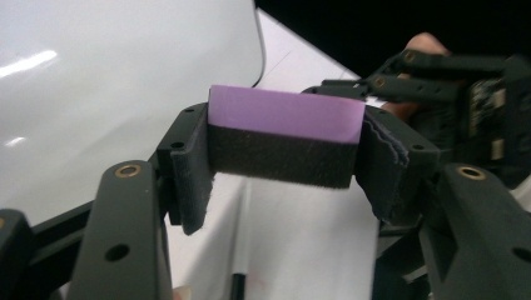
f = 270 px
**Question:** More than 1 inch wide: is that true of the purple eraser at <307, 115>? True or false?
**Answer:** False.

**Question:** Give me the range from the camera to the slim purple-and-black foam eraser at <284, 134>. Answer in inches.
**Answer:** 3.9

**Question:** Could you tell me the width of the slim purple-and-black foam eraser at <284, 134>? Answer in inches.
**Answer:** 1.3

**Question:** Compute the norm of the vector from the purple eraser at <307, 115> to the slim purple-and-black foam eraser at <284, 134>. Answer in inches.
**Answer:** 0.4

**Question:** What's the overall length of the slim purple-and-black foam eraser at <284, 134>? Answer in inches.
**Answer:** 2.2

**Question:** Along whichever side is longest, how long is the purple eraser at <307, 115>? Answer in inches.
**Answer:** 2.2

